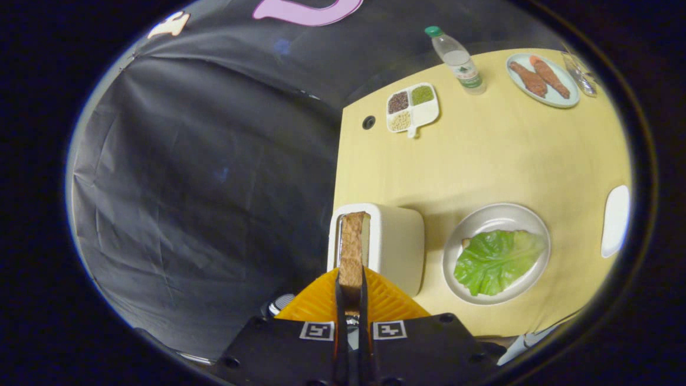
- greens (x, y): column 493, row 261
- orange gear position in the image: Orange gear not found
